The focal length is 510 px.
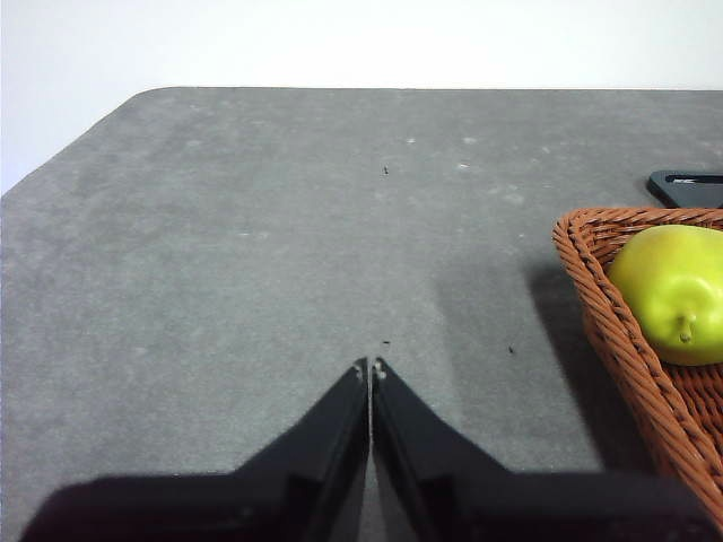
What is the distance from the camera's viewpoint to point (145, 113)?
25.35 inches

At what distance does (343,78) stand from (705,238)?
58.6 centimetres

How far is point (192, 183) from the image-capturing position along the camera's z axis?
1.580ft

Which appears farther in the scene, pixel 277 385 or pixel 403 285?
pixel 403 285

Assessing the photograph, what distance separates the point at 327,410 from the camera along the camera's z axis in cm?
10.0

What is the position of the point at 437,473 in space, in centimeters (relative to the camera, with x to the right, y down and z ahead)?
(1.0, 3.0, 7.7)

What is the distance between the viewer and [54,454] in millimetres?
243

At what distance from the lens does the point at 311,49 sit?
70.8 cm

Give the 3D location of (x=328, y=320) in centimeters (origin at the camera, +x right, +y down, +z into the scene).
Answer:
(-2.6, 3.0, 32.2)

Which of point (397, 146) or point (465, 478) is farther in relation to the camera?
point (397, 146)

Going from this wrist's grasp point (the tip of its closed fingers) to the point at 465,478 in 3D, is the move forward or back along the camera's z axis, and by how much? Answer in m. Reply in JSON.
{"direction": "back", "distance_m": 0.076}

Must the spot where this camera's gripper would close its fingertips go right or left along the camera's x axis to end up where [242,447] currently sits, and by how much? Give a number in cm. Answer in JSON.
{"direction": "left", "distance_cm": 6.1}

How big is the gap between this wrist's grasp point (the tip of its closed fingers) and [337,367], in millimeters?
159

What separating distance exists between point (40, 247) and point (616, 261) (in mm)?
396

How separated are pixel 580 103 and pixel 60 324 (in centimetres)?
64.4

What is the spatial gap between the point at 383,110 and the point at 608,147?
10.67 inches

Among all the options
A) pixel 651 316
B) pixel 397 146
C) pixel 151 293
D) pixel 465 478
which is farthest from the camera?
pixel 397 146

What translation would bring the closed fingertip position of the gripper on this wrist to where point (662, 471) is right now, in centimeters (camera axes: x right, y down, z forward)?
(11.6, 5.2, 7.2)

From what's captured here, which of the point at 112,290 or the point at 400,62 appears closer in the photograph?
the point at 112,290

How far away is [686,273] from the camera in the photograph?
0.763ft

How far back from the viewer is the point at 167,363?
0.954 feet

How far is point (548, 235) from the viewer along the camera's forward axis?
407 mm

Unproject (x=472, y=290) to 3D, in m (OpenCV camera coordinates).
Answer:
(0.070, 0.013, 0.348)

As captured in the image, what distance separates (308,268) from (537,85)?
0.536 m

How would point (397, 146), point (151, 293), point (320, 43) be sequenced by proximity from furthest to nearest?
point (320, 43) → point (397, 146) → point (151, 293)

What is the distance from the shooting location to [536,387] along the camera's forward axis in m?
0.277

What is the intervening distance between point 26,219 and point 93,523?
1.500 feet
